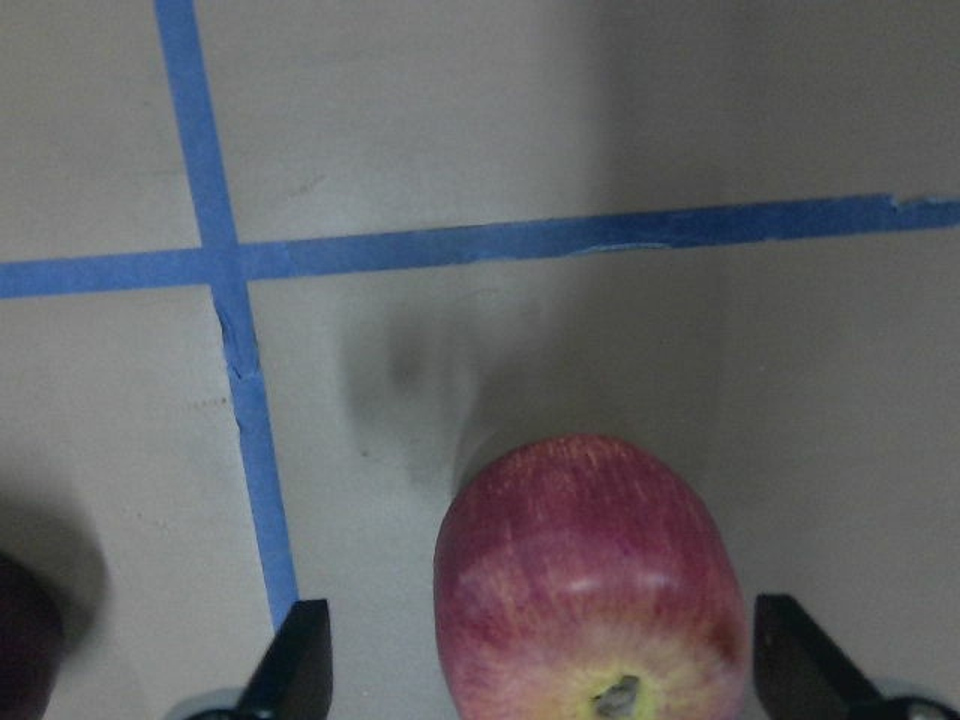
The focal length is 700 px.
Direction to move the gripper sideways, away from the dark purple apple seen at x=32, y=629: right.
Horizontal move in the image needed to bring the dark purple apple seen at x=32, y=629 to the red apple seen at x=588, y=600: right.
